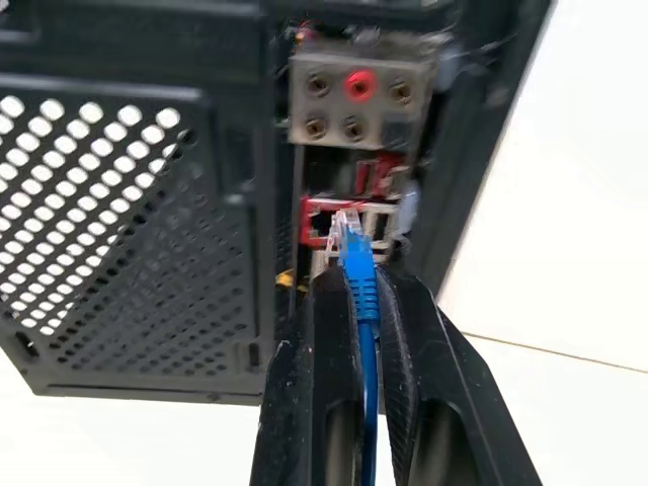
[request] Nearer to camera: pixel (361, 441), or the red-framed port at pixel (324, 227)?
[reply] pixel (361, 441)
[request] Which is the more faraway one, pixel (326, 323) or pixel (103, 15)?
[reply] pixel (103, 15)
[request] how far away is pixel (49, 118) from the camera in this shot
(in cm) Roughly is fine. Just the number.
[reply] 11
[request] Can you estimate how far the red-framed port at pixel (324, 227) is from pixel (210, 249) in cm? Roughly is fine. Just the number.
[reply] 4
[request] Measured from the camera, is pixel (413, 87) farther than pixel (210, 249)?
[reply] No
